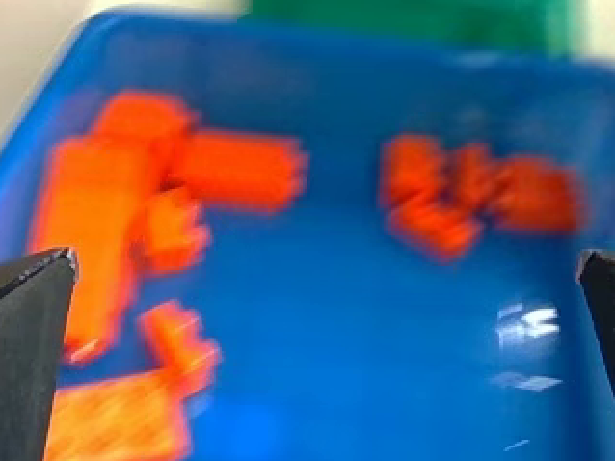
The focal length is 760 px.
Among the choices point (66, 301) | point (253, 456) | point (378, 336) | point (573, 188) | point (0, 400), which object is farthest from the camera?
point (573, 188)

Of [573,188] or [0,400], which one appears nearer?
[0,400]

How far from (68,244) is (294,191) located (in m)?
0.104

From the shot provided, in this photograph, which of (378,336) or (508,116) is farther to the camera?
(508,116)

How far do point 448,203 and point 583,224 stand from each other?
0.054 m

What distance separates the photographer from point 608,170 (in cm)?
30.4

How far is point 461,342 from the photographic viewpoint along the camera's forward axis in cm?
27.6

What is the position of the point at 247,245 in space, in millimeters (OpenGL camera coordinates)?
(-24, -6, -302)

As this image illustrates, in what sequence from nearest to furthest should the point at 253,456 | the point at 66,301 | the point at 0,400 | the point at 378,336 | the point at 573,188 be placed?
the point at 0,400
the point at 66,301
the point at 253,456
the point at 378,336
the point at 573,188

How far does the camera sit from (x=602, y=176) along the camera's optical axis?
30.9 centimetres

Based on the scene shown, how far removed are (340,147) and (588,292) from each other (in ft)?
0.791

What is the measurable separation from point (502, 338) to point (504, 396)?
0.97 inches

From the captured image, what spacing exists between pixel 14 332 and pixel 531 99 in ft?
0.905

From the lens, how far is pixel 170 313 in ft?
0.862

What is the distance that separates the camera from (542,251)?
311 millimetres

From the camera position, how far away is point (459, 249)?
0.301 meters

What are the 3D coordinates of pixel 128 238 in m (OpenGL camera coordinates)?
(-0.064, -0.003, -0.270)

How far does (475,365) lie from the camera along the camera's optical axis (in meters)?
0.270

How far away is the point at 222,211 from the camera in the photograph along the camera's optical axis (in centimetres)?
31.5

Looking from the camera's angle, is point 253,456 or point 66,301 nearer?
point 66,301

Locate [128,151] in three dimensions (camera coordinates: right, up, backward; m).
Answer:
(-0.066, 0.029, -0.277)

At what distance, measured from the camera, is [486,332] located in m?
0.280

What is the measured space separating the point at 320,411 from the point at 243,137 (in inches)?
5.37
